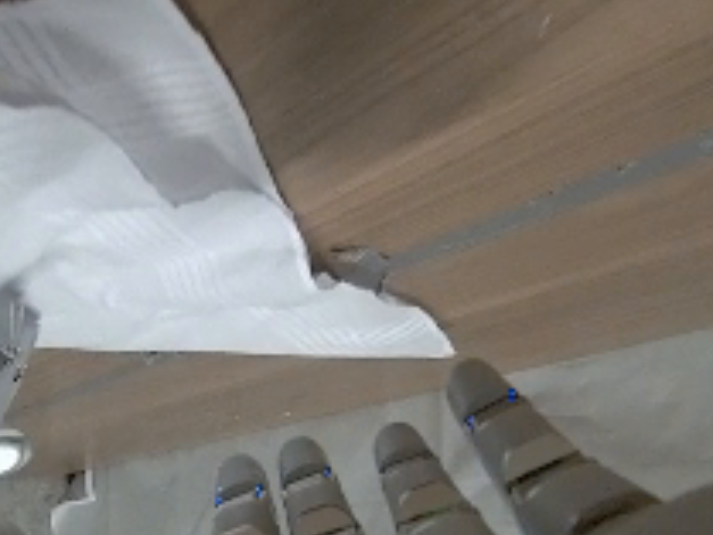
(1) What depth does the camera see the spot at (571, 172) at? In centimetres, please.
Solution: roughly 30.8 centimetres
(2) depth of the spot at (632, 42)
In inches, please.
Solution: roughly 9.3 inches
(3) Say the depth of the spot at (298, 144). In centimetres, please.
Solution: roughly 25.8 centimetres
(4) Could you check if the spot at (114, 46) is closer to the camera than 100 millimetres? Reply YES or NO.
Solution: NO
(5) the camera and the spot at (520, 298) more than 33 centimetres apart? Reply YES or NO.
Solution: YES
